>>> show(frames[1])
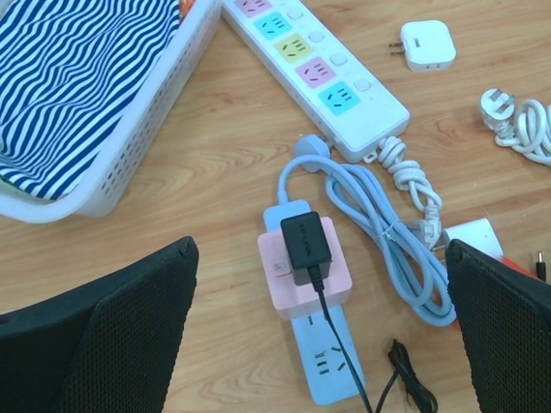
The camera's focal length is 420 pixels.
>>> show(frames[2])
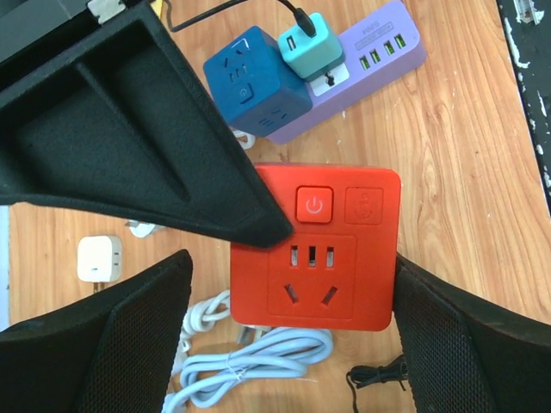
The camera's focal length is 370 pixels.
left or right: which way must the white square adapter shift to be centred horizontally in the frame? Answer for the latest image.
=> right
